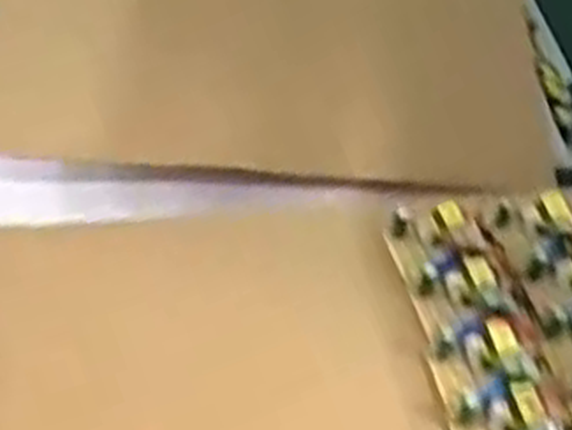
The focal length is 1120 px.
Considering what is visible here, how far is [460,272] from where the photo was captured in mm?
507

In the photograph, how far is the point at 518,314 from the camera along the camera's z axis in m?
0.490

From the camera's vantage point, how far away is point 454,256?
51.4 centimetres

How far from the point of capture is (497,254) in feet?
1.712

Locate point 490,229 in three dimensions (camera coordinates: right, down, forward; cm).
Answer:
(9.7, 0.7, 53.3)

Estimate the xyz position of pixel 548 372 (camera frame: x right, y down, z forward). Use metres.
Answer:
(0.112, 0.068, 0.479)

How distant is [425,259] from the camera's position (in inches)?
20.11

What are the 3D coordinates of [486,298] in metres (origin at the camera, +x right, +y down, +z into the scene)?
(0.089, 0.037, 0.496)

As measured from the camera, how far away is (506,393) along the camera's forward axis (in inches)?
18.32

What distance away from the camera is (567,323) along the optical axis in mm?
492

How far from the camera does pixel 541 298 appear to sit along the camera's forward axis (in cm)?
51.7

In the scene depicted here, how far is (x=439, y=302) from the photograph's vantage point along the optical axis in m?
0.506
